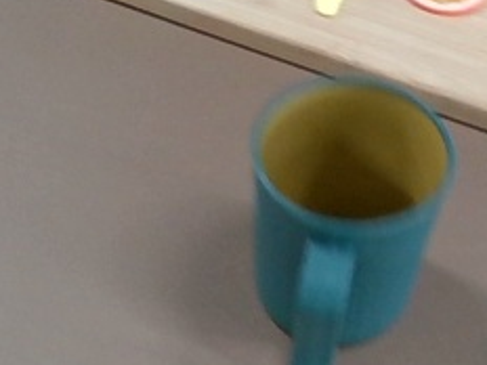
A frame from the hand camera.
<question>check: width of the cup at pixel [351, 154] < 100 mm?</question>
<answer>Yes.</answer>
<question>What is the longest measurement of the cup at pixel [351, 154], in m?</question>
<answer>0.118 m or so.</answer>
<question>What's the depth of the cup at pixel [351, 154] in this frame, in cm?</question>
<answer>Looks like 36.9 cm.</answer>
